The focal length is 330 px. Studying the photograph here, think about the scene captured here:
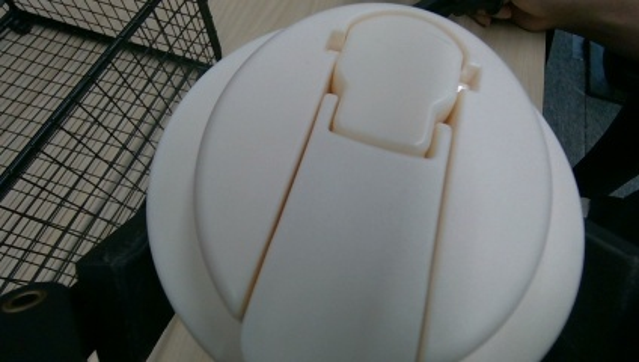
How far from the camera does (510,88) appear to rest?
0.207 feet

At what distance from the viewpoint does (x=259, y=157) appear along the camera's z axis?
5.8 cm

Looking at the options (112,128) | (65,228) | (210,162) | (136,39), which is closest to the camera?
(210,162)

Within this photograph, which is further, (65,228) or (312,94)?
(65,228)

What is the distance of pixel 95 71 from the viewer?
15.2cm

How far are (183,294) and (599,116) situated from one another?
138.2 centimetres

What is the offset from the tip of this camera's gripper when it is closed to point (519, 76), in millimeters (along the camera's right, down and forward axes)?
(171, -103, 181)

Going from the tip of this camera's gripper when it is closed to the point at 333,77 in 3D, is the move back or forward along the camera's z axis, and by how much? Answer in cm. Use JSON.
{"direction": "back", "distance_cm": 4.9}

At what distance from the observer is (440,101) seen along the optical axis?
0.060 metres

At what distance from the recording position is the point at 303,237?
0.172 feet

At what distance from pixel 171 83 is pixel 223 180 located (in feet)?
0.837

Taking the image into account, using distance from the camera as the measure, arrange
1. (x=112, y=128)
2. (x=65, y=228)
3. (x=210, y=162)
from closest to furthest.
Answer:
(x=210, y=162)
(x=65, y=228)
(x=112, y=128)

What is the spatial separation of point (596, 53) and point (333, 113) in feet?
5.071

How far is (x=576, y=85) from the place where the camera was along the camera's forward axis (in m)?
1.099

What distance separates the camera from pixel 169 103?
263 millimetres

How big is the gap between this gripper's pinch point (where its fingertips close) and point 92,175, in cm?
21.8

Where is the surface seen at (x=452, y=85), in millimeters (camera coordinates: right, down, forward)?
(25, -18, 62)

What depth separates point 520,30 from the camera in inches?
12.44

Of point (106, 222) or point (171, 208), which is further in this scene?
point (106, 222)

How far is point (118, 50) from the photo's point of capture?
0.161m

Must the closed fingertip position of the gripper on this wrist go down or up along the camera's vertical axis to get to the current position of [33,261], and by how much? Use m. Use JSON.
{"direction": "down", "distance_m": 0.045}

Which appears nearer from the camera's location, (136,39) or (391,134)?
(391,134)

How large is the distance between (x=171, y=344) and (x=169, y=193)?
17.9 centimetres

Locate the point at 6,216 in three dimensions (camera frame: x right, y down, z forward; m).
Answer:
(-0.215, 0.024, 0.223)

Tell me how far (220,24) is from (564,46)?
52.92 inches

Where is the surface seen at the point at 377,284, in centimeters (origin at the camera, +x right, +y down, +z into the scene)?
(0.9, 1.6, 5.0)

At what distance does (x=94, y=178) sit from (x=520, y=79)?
0.363 m
